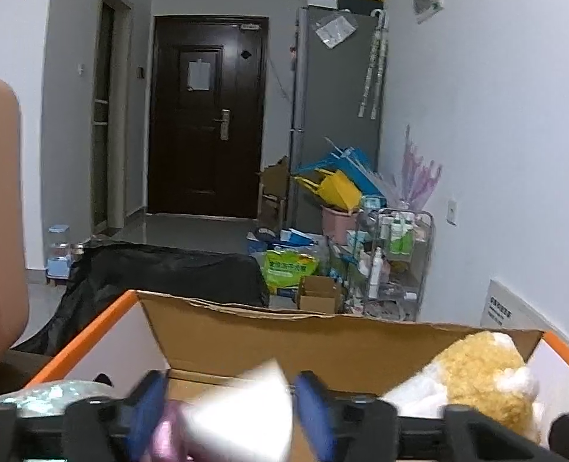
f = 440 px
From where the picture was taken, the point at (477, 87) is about 1.41 m away.
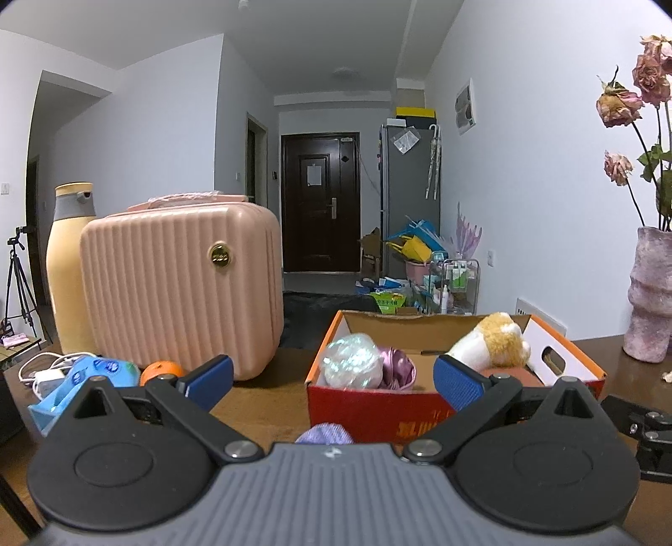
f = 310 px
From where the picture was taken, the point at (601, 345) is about 0.45 m away.
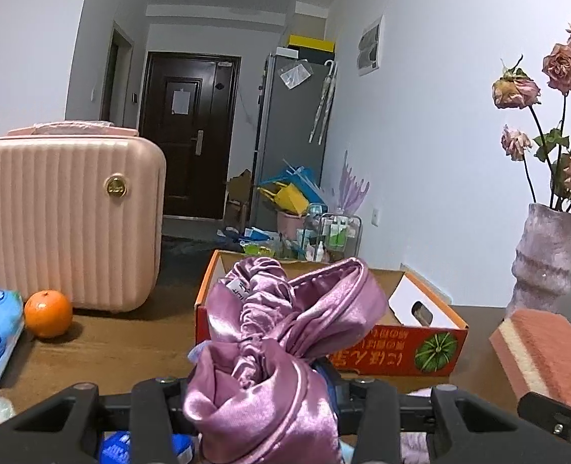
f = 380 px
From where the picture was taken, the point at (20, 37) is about 2.01 m away.
